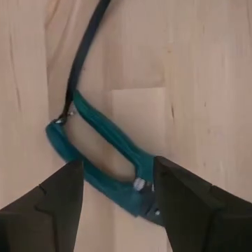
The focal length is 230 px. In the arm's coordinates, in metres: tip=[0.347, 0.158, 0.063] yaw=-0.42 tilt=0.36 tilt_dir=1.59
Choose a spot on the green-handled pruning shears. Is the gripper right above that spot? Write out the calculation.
Green-handled pruning shears: pixel (107, 136)
Spot straight below the gripper: (125, 149)
Gap right in the picture ≈ -0.014 m
Gap up in the picture ≈ 0.009 m
Picture right, in the arm's axes = (cos(yaw), sin(yaw)) = (cos(-0.42), sin(-0.42)) = (0.913, -0.408)
Picture up, in the arm's axes = (-sin(yaw), cos(yaw)) = (0.408, 0.913)
Move = gap right · picture right + gap up · picture up = -0.014 · (0.913, -0.408) + 0.009 · (0.408, 0.913) = (-0.009, 0.014) m
Goal = tip + move = (0.347, 0.158) + (-0.009, 0.014) = (0.338, 0.172) m
Length of the move = √((-0.009)² + 0.014²) = 0.017 m
Lined up (within 0.02 m)? 0.017 < 0.02, so yes
